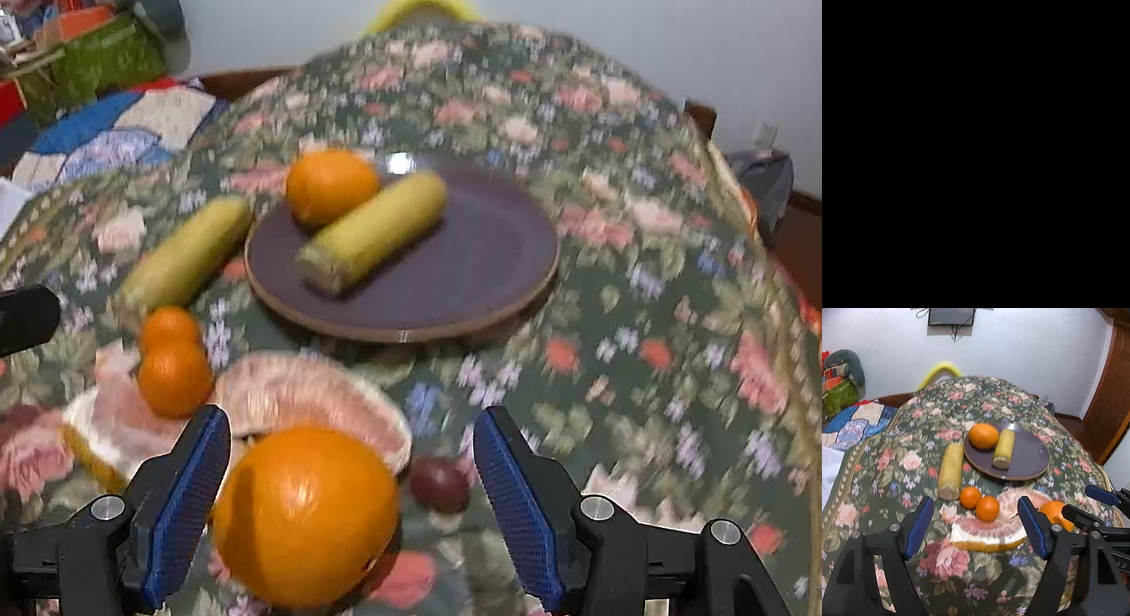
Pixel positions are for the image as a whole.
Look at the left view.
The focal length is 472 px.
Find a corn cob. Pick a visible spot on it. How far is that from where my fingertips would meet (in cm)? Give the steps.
Where the fingertips would meet: at (352, 431), depth ≈ 12.9 cm
Corn cob: at (374, 230), depth ≈ 26.3 cm
Ahead = object depth - fingertip depth = 26.3 - 12.9 = 13.4 cm
Right of the fingertips ≈ 1.4 cm
Down from the fingertips ≈ -7.6 cm
Total distance = sqrt(ahead^2 + right^2 + down^2) = sqrt(13.4^2 + 1.4^2 + (-7.6)^2) = 15.5 cm
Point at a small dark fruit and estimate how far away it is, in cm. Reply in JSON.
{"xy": [438, 485], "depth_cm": 17.1}
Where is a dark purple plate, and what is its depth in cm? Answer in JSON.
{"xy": [469, 261], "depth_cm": 27.8}
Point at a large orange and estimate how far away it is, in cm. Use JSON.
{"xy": [305, 516], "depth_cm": 12.5}
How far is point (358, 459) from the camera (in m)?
0.143
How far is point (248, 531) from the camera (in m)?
0.126
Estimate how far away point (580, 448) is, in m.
0.185
